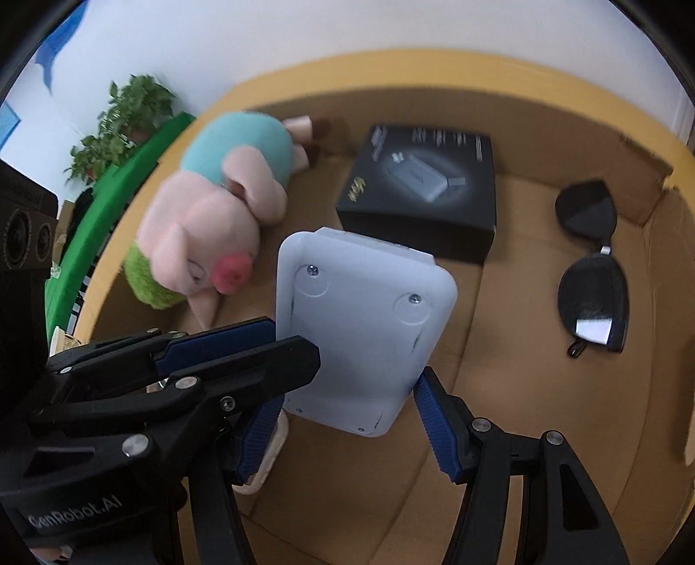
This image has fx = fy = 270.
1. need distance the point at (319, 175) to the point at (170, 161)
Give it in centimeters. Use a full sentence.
The 3D distance between the point at (319, 175) and the point at (170, 161) comes to 46.9 cm.
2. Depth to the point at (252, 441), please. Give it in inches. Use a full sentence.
From the viewpoint of this photo, the point at (252, 441) is 2.8 in away.
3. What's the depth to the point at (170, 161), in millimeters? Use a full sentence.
From where the picture was taken, the point at (170, 161) is about 442 mm away.
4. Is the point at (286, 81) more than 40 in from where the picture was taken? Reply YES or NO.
NO
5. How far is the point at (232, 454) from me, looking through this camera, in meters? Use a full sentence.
The camera is separated from the point at (232, 454) by 0.061 m.
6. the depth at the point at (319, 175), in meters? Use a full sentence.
The camera sees the point at (319, 175) at a depth of 0.236 m.
